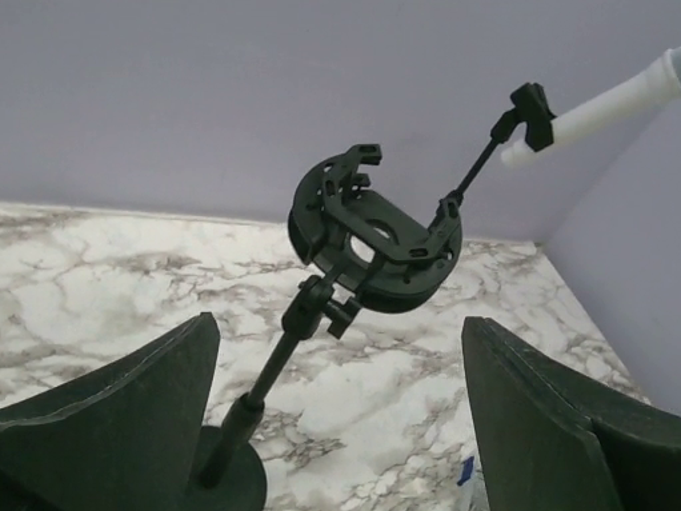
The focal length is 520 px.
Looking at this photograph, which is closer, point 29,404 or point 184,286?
point 29,404

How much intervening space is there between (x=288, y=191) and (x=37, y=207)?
300 mm

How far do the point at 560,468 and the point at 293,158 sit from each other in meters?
0.639

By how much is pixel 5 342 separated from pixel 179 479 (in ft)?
1.495

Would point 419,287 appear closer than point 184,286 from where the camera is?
Yes

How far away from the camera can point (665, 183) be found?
834 millimetres

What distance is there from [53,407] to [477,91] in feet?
2.303

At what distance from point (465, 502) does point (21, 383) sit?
435mm

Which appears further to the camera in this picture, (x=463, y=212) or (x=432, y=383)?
(x=463, y=212)

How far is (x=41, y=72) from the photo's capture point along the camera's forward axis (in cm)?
51.5

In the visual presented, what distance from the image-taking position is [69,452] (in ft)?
0.248

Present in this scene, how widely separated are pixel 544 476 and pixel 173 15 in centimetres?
54.1

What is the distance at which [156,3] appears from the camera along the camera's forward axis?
499 millimetres

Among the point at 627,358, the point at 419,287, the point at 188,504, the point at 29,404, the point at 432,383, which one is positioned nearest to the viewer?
the point at 29,404

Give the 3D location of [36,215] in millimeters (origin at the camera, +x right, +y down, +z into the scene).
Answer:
(-341, -45, 600)

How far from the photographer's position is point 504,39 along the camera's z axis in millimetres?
650

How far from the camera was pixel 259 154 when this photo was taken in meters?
0.667

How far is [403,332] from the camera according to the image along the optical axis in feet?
2.276

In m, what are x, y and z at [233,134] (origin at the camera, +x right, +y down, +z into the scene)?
(-0.127, -0.145, 0.634)

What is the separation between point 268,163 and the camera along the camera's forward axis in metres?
0.682

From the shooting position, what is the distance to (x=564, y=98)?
759 millimetres

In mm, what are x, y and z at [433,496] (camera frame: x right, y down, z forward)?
(98, 254, 539)

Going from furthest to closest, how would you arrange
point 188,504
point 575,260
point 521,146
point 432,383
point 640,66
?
point 575,260, point 640,66, point 432,383, point 521,146, point 188,504
